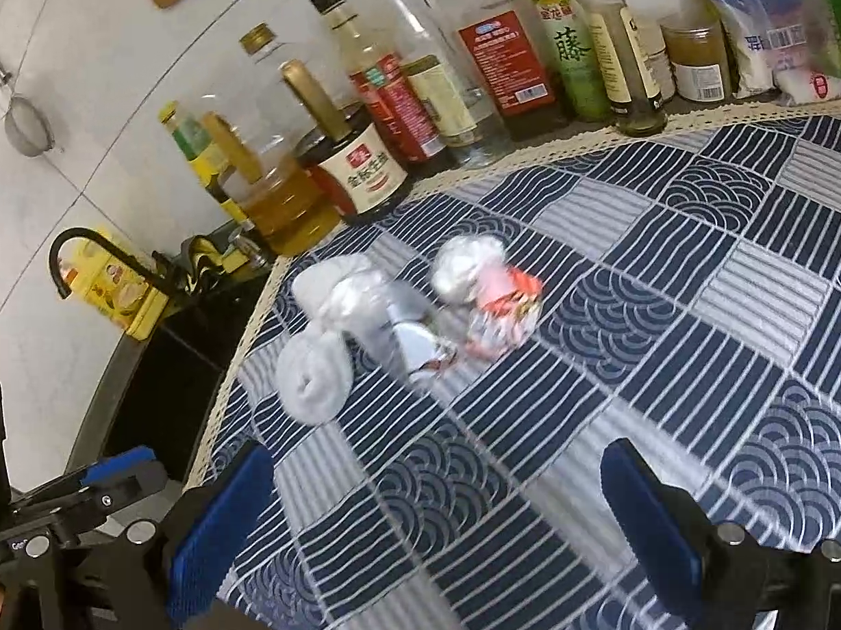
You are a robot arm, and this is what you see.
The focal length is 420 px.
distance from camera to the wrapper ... 24.8 cm.
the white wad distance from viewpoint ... 28.3 cm.
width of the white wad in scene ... 6.1 cm.
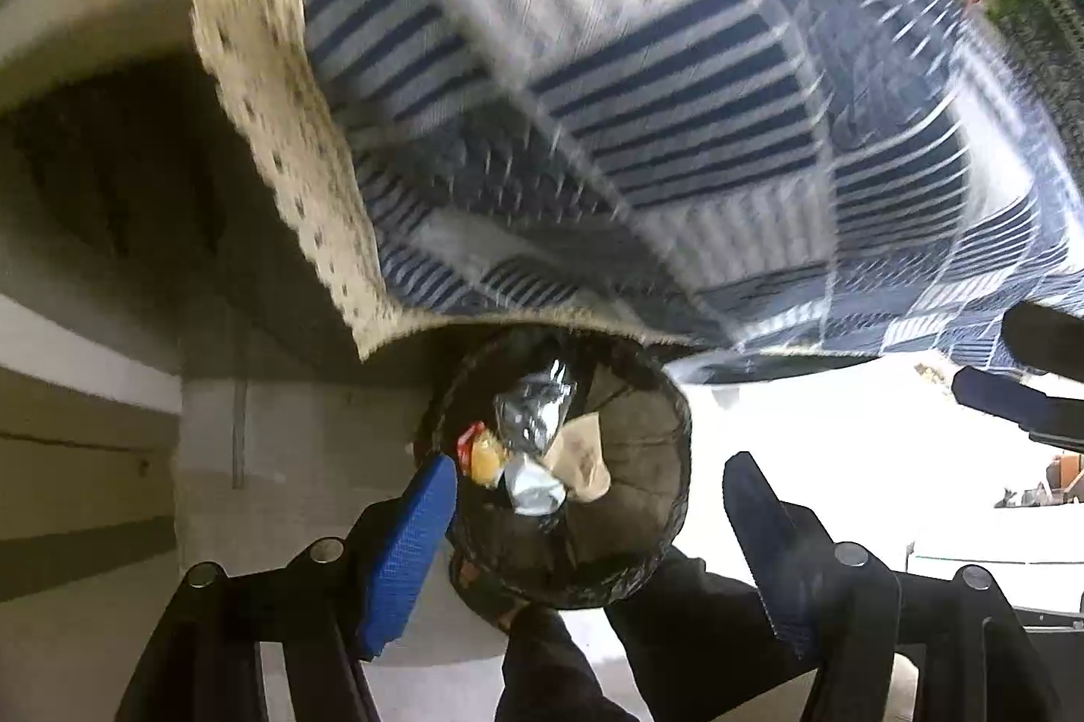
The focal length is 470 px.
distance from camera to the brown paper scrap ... 46.3 cm.
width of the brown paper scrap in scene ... 5.9 cm.
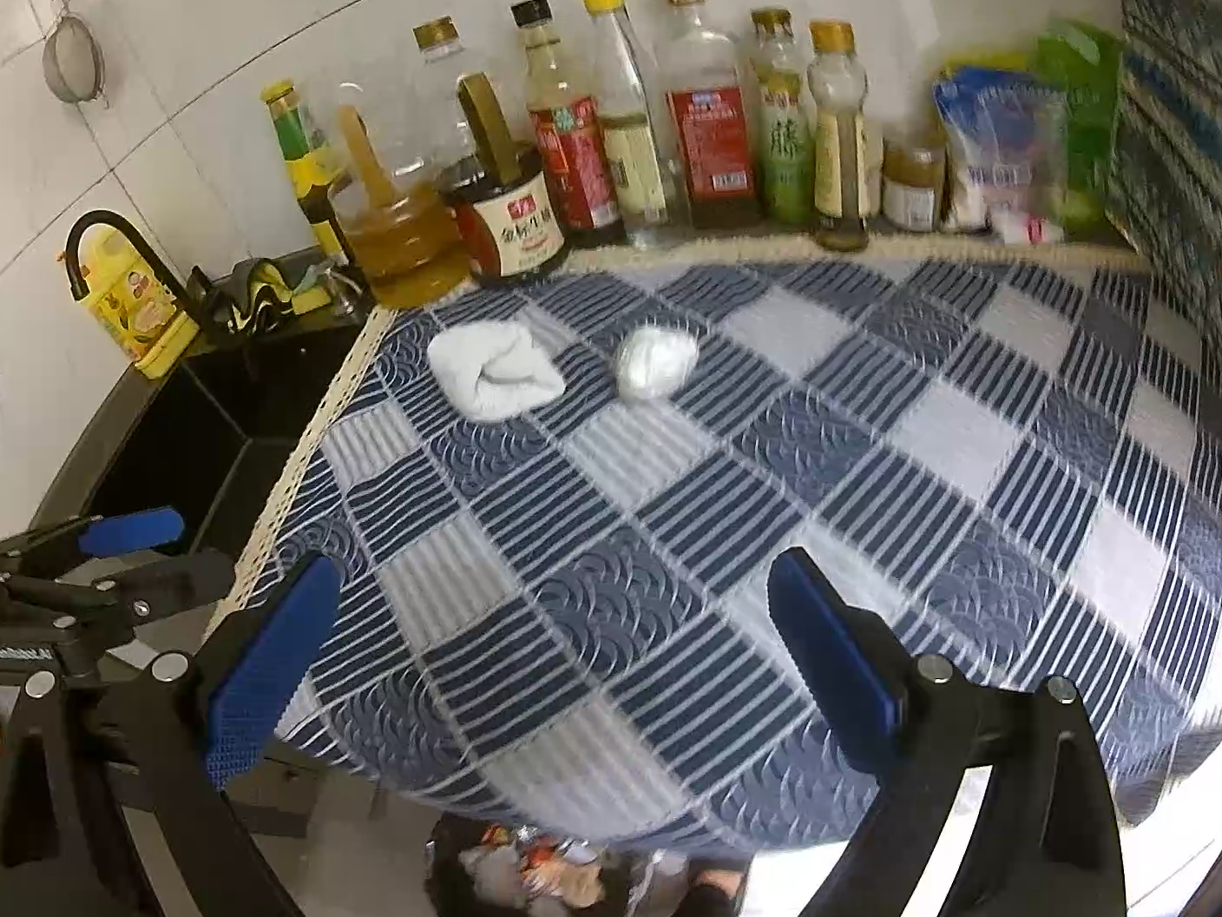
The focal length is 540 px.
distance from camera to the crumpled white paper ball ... 32.4 cm.
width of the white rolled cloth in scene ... 7.6 cm.
